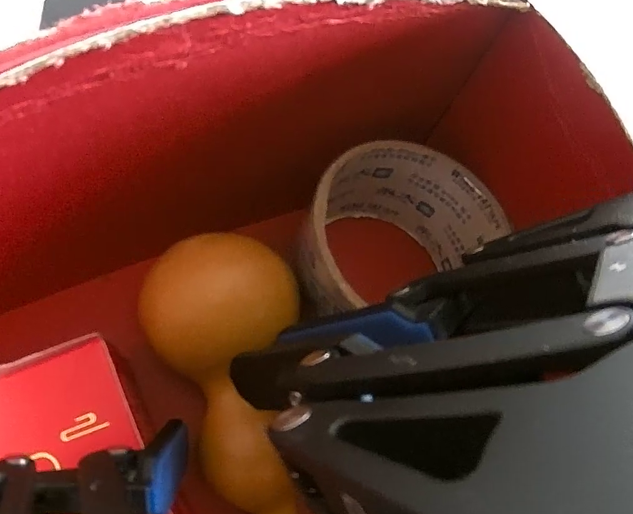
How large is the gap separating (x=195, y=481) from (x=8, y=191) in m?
0.129

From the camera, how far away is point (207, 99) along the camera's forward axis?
12.0 cm

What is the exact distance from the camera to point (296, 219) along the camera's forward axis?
218 mm

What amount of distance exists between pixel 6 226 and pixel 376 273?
6.19 inches

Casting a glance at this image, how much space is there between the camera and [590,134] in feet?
0.412

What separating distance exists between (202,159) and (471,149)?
10.8cm

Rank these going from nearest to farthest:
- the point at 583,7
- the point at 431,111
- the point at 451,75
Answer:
1. the point at 451,75
2. the point at 431,111
3. the point at 583,7

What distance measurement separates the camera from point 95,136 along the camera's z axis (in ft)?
0.361

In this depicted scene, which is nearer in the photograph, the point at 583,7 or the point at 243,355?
the point at 243,355

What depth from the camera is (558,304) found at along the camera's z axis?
3.76 inches

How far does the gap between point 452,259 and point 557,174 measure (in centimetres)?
7.7

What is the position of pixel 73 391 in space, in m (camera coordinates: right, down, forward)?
(-0.077, 0.041, 0.129)

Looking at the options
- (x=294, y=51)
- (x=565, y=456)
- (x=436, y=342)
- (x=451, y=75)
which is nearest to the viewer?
(x=565, y=456)

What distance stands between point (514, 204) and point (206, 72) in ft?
0.404

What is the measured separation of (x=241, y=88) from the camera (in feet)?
0.400

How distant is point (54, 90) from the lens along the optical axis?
88mm

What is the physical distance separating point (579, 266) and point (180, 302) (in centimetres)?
11.1

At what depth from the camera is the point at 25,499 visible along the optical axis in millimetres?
66

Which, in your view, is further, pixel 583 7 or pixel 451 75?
pixel 583 7

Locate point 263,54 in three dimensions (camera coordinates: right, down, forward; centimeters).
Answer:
(-1.2, -5.4, 11.3)

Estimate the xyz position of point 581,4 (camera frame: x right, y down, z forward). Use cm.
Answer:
(32.1, -30.8, 42.6)

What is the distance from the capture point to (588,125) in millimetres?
125
